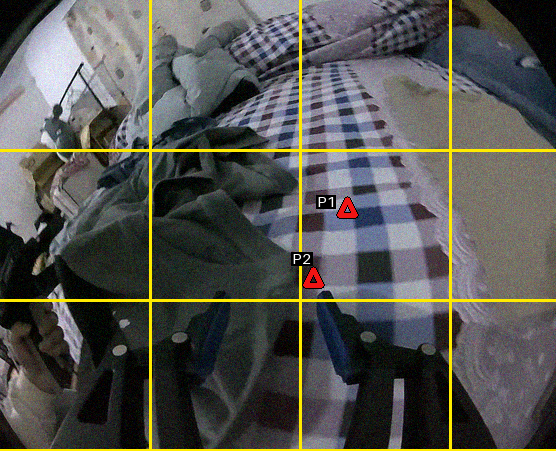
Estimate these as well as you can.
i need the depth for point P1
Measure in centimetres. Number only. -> 17.4
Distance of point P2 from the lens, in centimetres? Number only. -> 14.4
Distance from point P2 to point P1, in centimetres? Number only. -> 7.1
